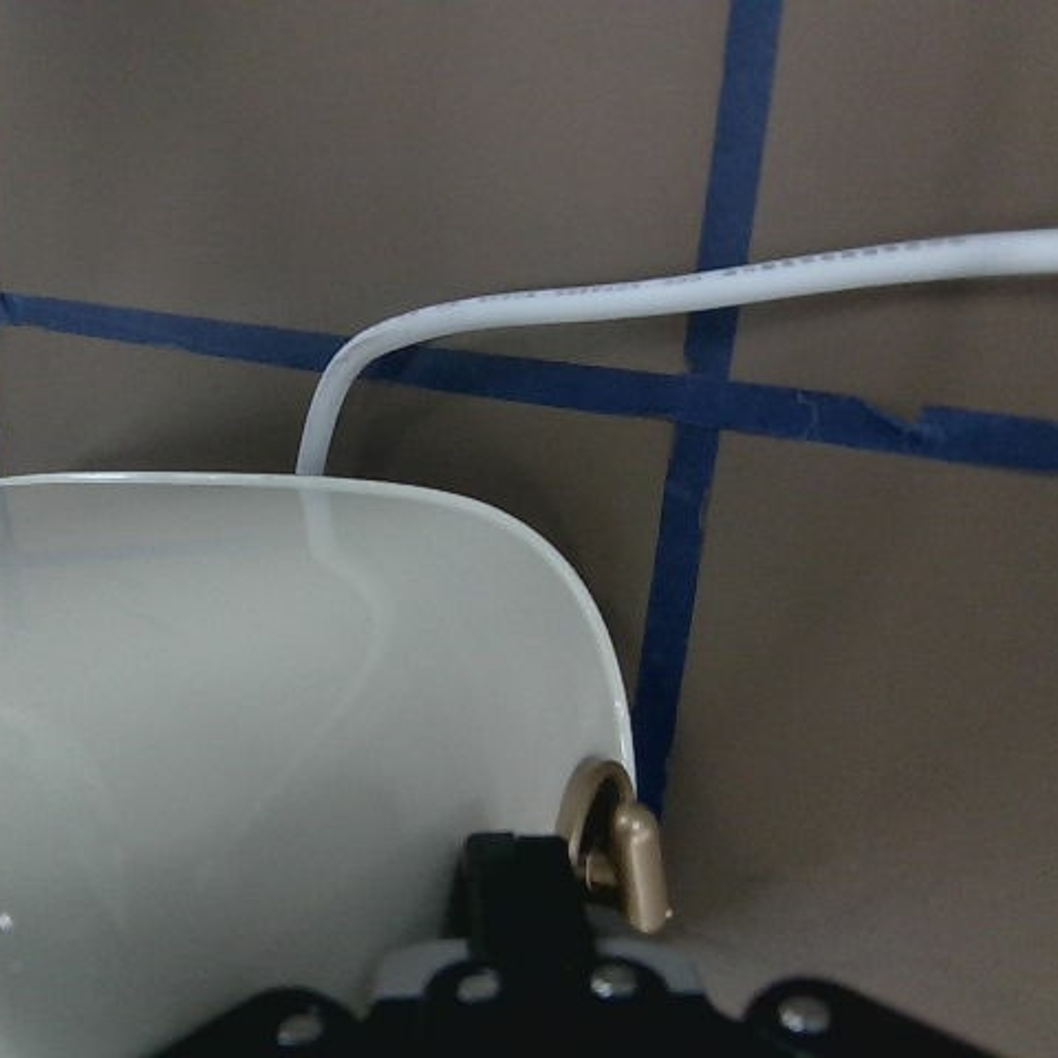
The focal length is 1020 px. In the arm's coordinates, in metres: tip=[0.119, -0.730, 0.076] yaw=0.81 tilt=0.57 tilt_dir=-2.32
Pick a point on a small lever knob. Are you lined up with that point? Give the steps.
Small lever knob: at (622, 851)
Where the gripper would land: (623, 811)
Offset right in the image ~ 0.001 m
Offset up in the image ~ -0.006 m
Image right, in the arm's axes = (cos(yaw), sin(yaw)) = (cos(0.81), sin(0.81)) = (0.689, 0.724)
Image up, in the arm's axes = (-sin(yaw), cos(yaw)) = (-0.724, 0.689)
Move = offset right * image right + offset up * image up = 0.001 * (0.689, 0.724) + (-0.006) * (-0.724, 0.689) = (0.005, -0.003) m
Target = tip + move = (0.119, -0.730) + (0.005, -0.003) = (0.124, -0.733) m
Length of the move = sqrt(0.005**2 + (-0.003)**2) = 0.006 m
Lined up (within 0.02 m)? 0.006 < 0.02, so yes
